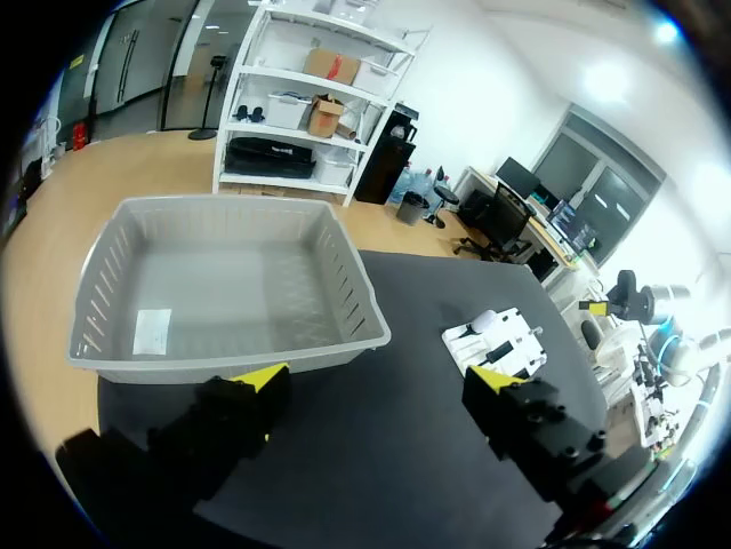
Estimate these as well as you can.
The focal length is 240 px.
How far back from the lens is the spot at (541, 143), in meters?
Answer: It's roughly 2.439 meters from the lens.
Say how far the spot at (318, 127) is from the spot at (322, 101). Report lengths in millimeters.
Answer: Approximately 202 millimeters.
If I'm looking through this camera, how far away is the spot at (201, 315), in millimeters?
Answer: Roughly 232 millimeters.
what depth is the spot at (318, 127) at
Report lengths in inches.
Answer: Looks like 54.1 inches.
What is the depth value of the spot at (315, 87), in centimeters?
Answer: Looks like 142.1 centimeters.
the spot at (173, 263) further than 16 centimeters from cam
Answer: Yes
